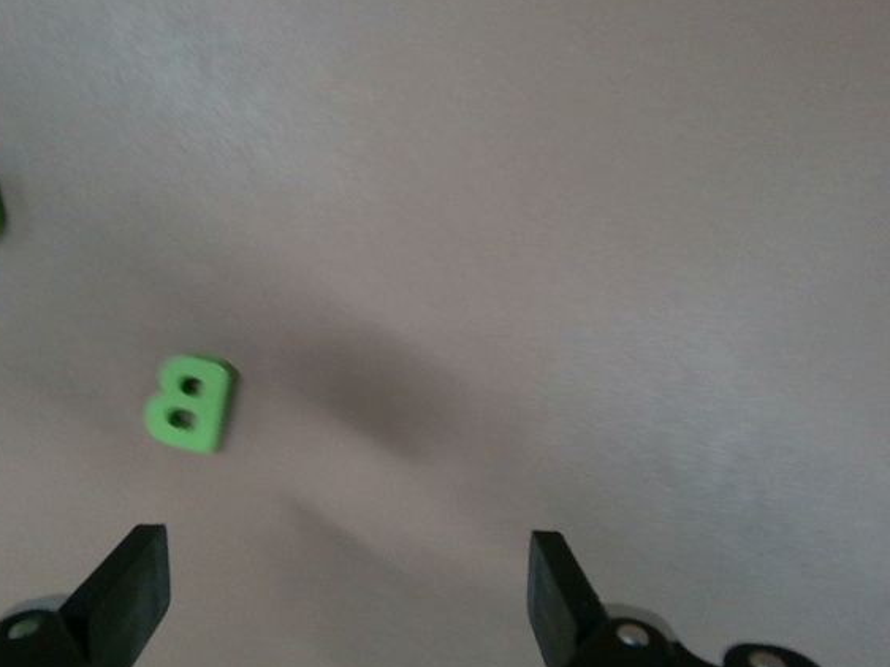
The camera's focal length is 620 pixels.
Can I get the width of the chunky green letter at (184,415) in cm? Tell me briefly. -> The real width of the chunky green letter at (184,415) is roughly 2.4 cm.
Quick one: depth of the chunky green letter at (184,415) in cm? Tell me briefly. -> Measured from the camera, the chunky green letter at (184,415) is 21.3 cm away.
